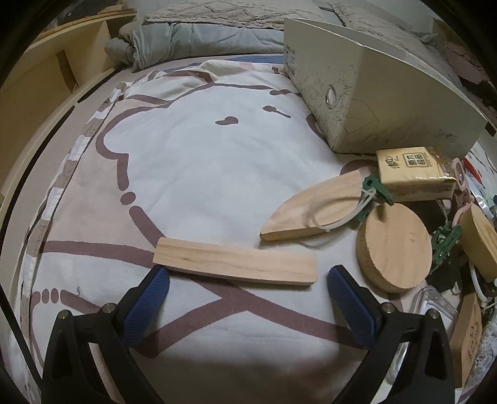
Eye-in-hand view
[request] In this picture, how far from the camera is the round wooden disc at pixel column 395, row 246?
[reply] 3.9 in, roughly.
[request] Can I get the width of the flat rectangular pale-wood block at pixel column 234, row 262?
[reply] It measures about 0.7 in.
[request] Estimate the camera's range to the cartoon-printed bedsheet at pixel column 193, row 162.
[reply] 6.2 in, roughly.
